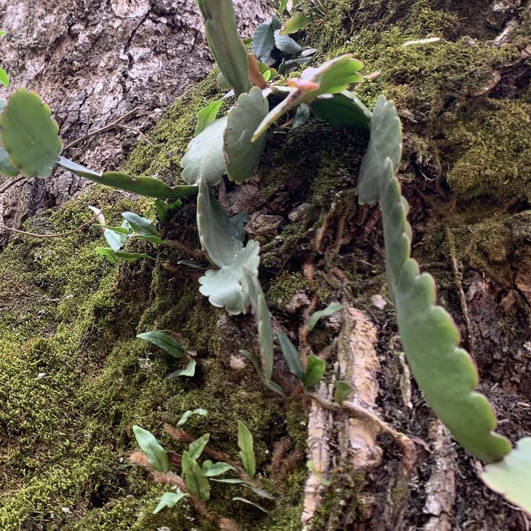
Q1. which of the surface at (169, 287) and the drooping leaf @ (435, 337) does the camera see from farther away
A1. The surface at (169, 287).

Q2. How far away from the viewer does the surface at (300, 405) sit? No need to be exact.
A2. 392 millimeters.

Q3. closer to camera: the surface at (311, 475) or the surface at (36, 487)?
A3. The surface at (311, 475).

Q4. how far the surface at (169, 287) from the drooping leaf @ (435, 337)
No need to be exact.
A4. 213 millimeters.

